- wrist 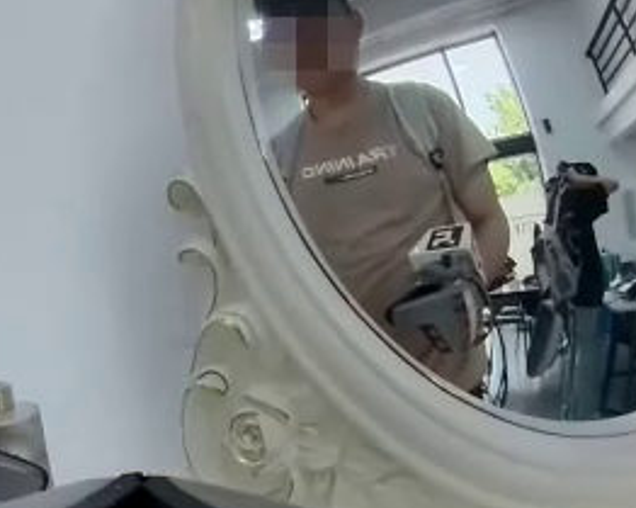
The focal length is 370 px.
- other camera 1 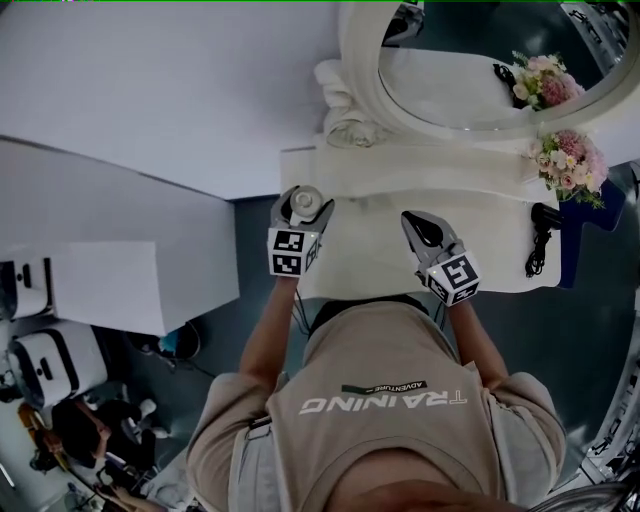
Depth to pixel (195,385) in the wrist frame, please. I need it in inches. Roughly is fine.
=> 12
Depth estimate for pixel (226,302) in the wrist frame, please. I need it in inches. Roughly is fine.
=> 12
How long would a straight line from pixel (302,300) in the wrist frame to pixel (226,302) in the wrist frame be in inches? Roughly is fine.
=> 3
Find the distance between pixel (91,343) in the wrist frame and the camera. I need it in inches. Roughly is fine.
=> 17
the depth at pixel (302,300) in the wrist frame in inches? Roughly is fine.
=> 11
